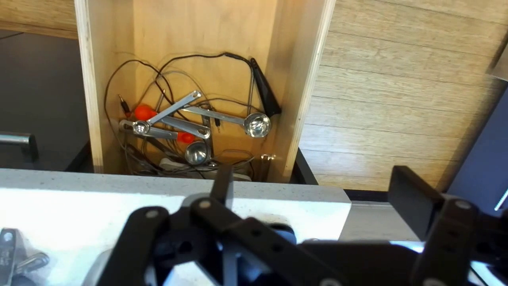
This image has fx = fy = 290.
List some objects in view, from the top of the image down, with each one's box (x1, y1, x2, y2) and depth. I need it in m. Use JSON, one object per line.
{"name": "wooden drawer", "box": [75, 0, 335, 182], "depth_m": 0.417}
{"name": "metal tool", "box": [146, 90, 202, 126], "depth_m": 0.435}
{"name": "metal tool", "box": [202, 104, 214, 160], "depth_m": 0.455}
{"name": "red plastic ball", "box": [134, 104, 157, 121], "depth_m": 0.426}
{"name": "metal tool", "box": [181, 106, 271, 137], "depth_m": 0.456}
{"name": "metal tool", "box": [160, 116, 211, 139], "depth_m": 0.455}
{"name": "metal tool", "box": [119, 120, 178, 140], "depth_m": 0.431}
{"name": "metal tool", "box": [145, 137, 180, 158], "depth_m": 0.460}
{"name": "metal tool", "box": [185, 141, 209, 165], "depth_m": 0.466}
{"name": "metal tool", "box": [258, 154, 273, 182], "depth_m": 0.507}

